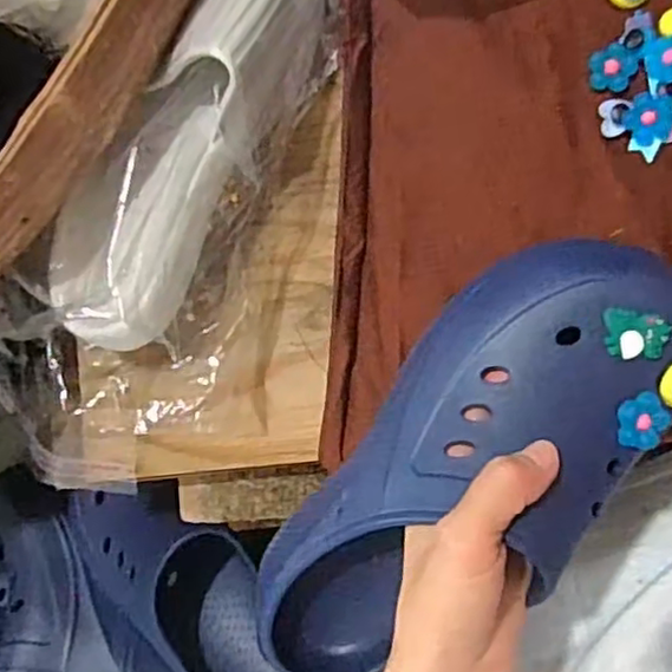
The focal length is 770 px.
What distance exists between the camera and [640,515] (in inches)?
19.14

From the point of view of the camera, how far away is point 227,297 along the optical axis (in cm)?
44.5

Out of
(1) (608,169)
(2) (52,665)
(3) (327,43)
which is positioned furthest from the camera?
(2) (52,665)

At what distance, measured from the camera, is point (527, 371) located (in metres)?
0.33

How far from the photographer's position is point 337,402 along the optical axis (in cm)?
42.6

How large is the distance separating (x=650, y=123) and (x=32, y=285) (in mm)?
347

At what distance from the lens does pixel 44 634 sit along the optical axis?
60.9 centimetres

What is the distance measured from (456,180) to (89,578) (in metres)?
0.43

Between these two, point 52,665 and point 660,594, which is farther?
point 52,665

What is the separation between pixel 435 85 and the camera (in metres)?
0.44

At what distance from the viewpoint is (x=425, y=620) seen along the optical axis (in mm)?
287

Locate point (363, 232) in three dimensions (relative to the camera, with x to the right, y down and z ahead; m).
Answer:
(0.016, -0.058, 0.435)

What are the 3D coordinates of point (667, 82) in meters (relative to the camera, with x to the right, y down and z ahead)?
(0.173, -0.132, 0.396)

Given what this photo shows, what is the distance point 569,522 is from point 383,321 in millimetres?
159

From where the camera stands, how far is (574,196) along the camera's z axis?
0.41m

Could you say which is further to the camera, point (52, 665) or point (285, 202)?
point (52, 665)

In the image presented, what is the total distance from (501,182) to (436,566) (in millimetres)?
231

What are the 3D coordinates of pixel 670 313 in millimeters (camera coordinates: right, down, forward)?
(143, -10, 323)

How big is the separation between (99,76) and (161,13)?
0.04 m

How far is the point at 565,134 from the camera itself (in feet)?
1.37

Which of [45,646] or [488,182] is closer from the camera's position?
[488,182]

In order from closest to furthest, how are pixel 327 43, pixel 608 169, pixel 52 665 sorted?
pixel 608 169 → pixel 327 43 → pixel 52 665

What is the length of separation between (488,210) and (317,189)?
0.10m
